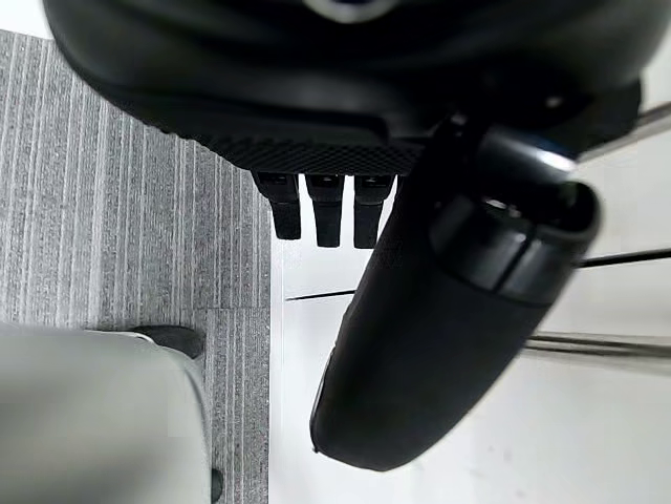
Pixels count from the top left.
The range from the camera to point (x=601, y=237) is 4.3 inches.
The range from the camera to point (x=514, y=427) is 5.5 inches.
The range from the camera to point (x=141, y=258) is 20.1 inches.
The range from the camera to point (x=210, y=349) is 21.3 inches.
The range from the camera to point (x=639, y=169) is 3.8 inches.
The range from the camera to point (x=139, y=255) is 20.1 inches.
